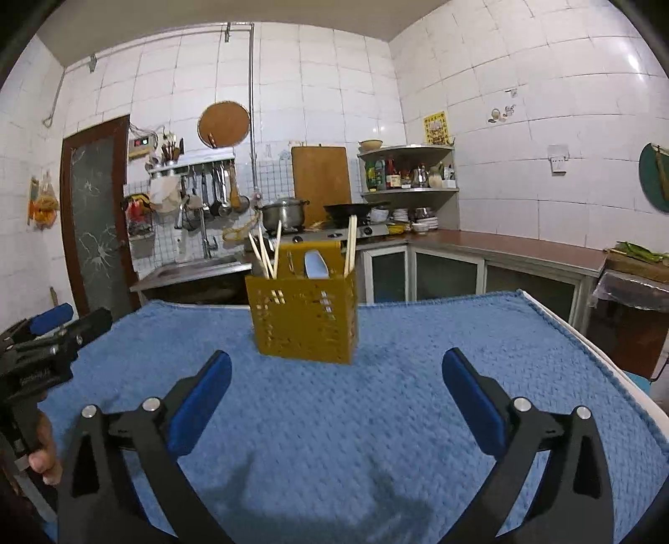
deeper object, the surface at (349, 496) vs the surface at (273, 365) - The surface at (273, 365).
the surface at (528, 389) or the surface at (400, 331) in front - The surface at (528, 389).
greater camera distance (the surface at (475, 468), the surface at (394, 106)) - The surface at (394, 106).
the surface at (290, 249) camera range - 41.2 cm.
